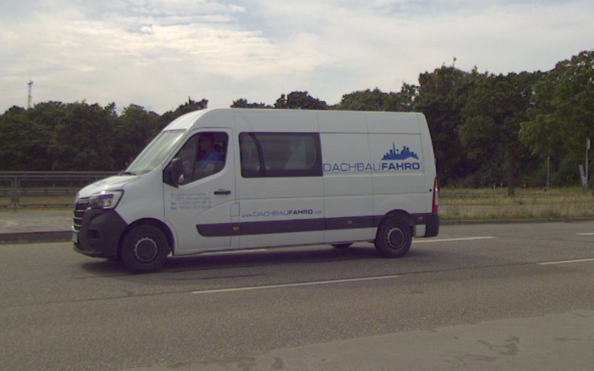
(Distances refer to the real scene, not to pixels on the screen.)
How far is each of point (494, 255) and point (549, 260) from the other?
85cm

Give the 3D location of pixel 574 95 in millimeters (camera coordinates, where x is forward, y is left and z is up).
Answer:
(50476, -20555, 6444)

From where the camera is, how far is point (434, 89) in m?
68.9

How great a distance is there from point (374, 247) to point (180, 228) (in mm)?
3914

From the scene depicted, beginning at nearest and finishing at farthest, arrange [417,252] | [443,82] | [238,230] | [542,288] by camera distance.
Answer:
[542,288] → [238,230] → [417,252] → [443,82]

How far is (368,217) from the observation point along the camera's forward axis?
441 inches

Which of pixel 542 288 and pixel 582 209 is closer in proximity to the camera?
pixel 542 288

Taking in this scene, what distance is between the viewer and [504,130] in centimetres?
5940

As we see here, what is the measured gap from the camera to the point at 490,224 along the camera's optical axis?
58.7ft

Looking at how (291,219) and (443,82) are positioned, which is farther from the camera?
(443,82)

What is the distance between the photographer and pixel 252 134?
423 inches

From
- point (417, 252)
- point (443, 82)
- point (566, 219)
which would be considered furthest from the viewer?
point (443, 82)

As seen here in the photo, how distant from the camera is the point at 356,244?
12.4m

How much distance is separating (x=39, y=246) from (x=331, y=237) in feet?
17.6

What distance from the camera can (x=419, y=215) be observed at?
1173 centimetres

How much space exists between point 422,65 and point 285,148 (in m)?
61.3

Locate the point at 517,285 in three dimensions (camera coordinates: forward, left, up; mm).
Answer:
(8229, -2641, -1149)

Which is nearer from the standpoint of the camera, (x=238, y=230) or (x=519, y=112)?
(x=238, y=230)

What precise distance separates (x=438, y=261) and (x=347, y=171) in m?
1.99

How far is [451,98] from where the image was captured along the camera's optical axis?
2557 inches

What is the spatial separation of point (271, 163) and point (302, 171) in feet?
1.82

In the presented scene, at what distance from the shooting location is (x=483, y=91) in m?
58.4

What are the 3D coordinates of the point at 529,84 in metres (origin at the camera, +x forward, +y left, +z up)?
(48.99, -16.81, 7.09)
